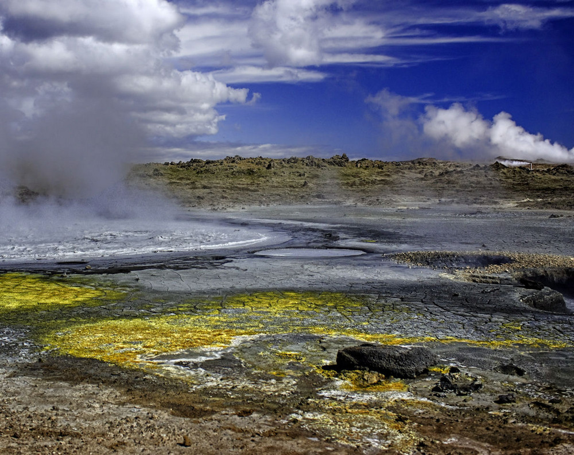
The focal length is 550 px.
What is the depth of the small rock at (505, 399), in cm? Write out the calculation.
Endpoints: (494, 400), (516, 398)
Actual size: about 16.2 cm
Size in pixels = sqrt((516 - 494)^2 + (400 - 398)^2) = 22 px
Distance = focal length * actual size / size in pixels = 550 * 16.2 / 22 = 405.0 cm
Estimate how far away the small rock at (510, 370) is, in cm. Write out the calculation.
Endpoints: (495, 367), (526, 373)
Actual size: about 27.4 cm
Size in pixels = sqrt((526 - 495)^2 + (373 - 367)^2) = 32 px
Distance = focal length * actual size / size in pixels = 550 * 27.4 / 32 = 470.9 cm
